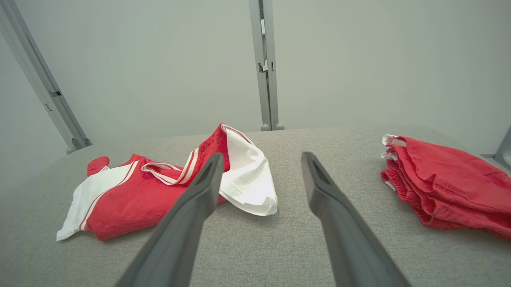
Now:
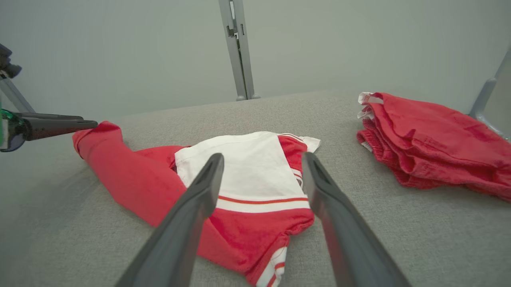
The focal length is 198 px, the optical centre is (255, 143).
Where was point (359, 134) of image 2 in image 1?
[383, 172]
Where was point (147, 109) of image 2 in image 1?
[178, 130]
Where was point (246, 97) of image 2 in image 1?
[270, 126]
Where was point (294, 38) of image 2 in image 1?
[319, 75]
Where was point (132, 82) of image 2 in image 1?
[169, 107]
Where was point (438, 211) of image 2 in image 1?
[458, 252]
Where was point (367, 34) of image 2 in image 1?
[390, 74]
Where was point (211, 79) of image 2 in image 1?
[239, 107]
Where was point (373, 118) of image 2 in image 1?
[397, 159]
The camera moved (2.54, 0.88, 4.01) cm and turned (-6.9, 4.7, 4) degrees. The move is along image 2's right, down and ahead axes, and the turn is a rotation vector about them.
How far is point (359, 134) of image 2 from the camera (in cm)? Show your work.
Match in image 1: (383, 172)
Lens distortion: small
Corrected for the turn = (383, 172) rotated by (6.9, -4.7, -4) degrees = (361, 139)
Shift in y = 139 - 134 = 5 px, too small to triangulate
Depth ≈ 29.1 cm
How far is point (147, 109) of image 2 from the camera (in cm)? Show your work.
Match in image 1: (178, 130)
Lens distortion: small
Corrected for the turn = (178, 130) rotated by (6.9, -4.7, -4) degrees = (156, 111)
Shift in x = 156 - 147 = 9 px, too small to triangulate
Depth ≈ 87.8 cm
